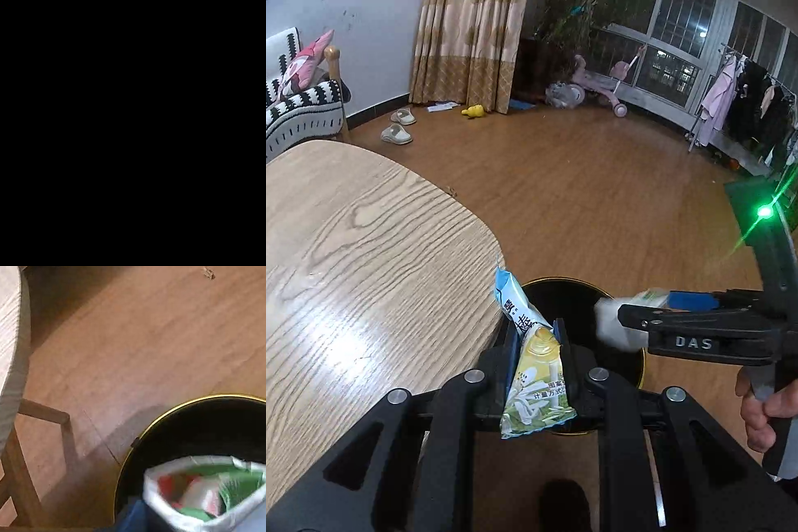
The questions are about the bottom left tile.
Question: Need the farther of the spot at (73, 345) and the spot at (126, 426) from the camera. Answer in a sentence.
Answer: The spot at (73, 345) is more distant.

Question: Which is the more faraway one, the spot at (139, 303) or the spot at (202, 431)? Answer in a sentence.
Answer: That would be the spot at (139, 303).

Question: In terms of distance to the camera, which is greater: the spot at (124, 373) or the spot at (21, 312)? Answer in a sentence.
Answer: The spot at (124, 373) is deeper.

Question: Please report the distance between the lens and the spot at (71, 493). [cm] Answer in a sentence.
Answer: The depth is 64.8 cm.

